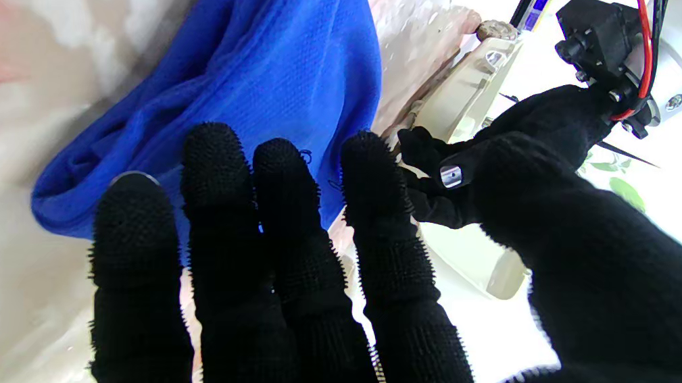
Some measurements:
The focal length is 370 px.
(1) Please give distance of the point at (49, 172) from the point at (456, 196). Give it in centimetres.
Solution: about 26.3 cm
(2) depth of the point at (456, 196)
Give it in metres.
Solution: about 0.301 m
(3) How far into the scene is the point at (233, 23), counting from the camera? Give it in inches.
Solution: about 5.0 in
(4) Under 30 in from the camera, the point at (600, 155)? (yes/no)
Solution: no
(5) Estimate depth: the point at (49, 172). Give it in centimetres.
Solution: about 12.1 cm
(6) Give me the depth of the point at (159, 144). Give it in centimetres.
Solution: about 12.5 cm
